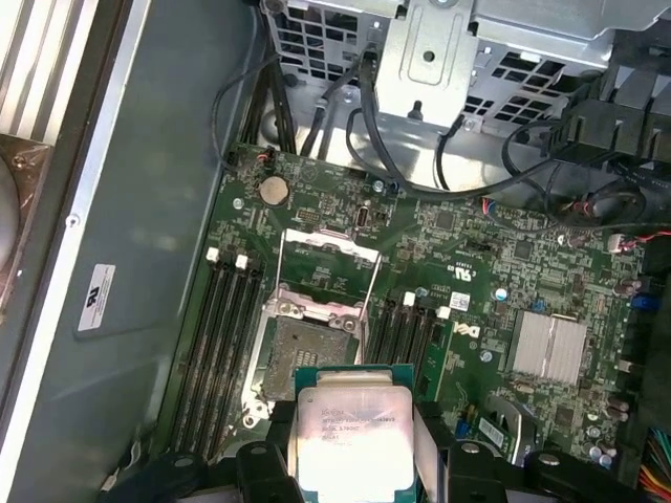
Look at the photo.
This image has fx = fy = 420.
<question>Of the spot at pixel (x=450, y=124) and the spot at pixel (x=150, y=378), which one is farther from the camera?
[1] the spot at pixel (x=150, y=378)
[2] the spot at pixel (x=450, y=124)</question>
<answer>1</answer>
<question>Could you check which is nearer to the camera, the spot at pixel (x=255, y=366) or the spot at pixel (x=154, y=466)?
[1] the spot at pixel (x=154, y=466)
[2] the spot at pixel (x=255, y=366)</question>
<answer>1</answer>
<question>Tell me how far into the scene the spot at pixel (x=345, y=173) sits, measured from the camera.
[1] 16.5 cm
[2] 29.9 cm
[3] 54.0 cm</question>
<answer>2</answer>
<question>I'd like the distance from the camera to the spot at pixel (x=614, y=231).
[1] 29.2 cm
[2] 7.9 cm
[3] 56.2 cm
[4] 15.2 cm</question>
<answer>1</answer>
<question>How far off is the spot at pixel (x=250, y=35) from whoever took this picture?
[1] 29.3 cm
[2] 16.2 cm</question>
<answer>1</answer>
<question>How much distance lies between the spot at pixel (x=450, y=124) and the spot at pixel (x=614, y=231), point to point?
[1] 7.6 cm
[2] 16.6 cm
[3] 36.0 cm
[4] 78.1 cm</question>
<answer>2</answer>
